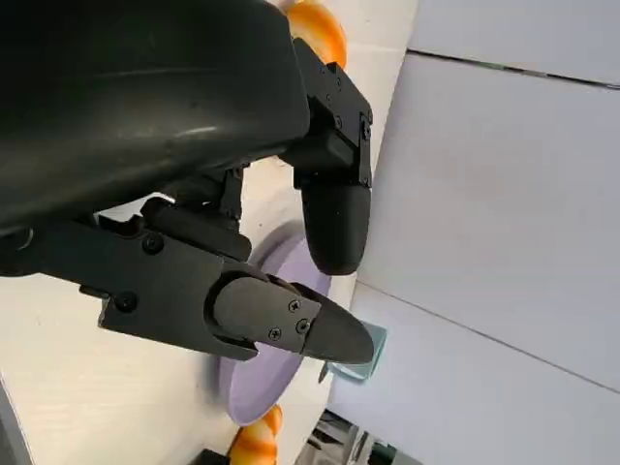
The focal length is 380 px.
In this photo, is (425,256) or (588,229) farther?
(425,256)

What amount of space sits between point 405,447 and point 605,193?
691 millimetres

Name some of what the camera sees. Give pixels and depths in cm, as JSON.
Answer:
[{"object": "plate", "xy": [254, 383], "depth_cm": 40.9}]

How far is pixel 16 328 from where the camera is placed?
15.5 centimetres

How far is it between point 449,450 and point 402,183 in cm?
59.2

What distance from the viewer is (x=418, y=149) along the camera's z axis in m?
0.60

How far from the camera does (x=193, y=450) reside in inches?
13.36

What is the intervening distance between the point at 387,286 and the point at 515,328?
0.738 feet

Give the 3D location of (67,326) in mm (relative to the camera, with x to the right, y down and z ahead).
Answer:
(-116, 44, 178)

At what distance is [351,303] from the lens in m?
0.79

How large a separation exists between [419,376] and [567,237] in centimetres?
39.5

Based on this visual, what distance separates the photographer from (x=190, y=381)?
0.30 m

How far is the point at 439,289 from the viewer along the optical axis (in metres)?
0.67

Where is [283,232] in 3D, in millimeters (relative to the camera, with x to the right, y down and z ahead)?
(-31, -2, 380)

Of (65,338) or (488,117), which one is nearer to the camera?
(65,338)

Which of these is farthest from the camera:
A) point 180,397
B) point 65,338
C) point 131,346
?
point 180,397

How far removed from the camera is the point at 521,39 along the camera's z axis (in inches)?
19.47

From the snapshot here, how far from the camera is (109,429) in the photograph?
227mm
